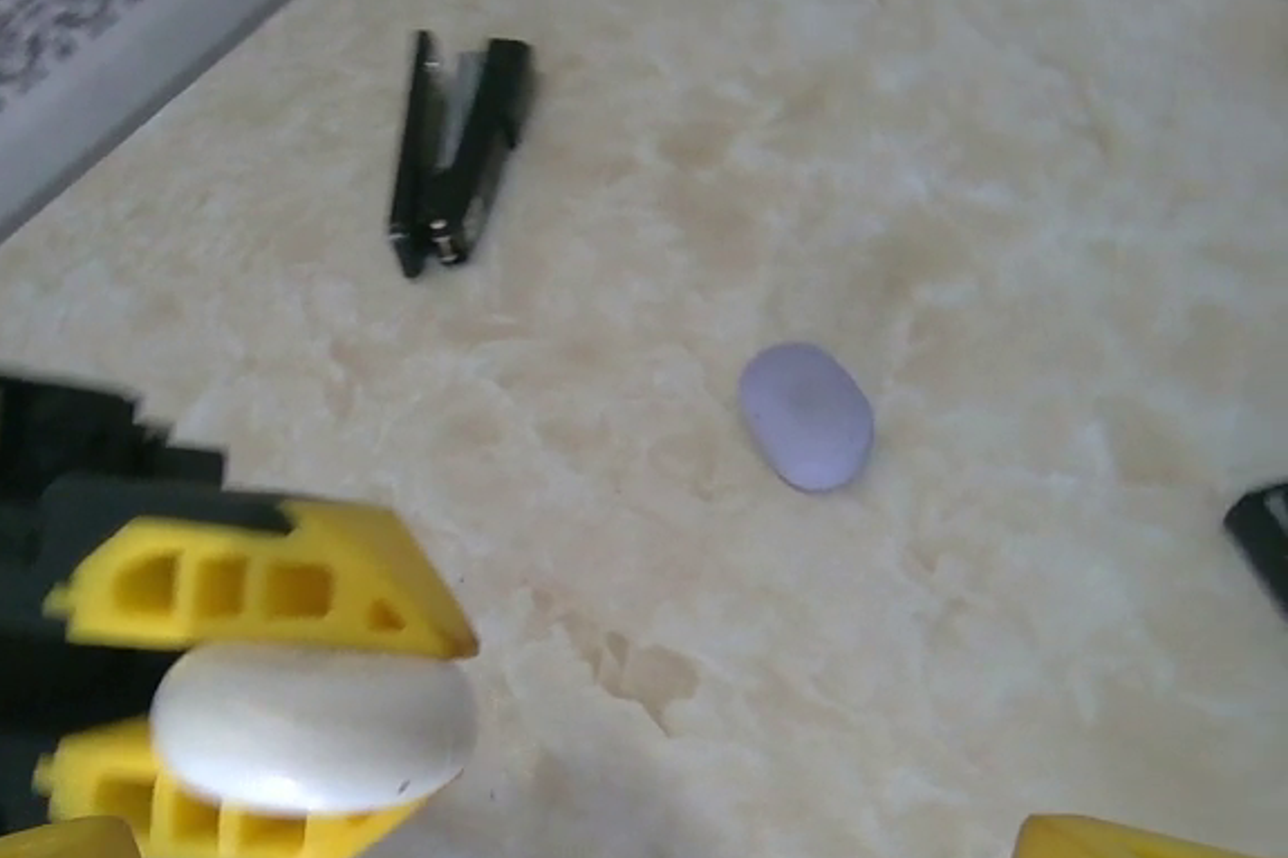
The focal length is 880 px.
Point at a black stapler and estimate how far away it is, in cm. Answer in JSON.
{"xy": [464, 122], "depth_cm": 45.5}
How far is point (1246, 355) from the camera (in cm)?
32.2
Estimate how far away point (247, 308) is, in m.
0.470
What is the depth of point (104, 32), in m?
0.584
